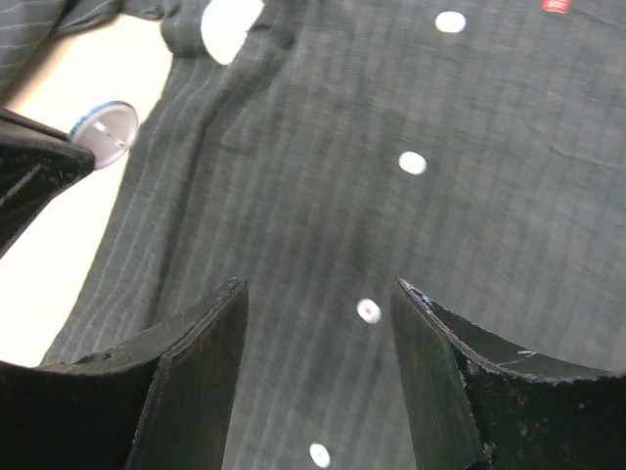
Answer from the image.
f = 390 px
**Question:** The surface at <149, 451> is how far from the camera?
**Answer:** 6.8 cm

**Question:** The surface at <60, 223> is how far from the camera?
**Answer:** 27.5 cm

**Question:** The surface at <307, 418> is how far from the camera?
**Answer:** 23.0 cm

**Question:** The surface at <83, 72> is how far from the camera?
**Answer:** 27.2 cm

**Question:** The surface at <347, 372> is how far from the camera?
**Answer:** 22.6 cm

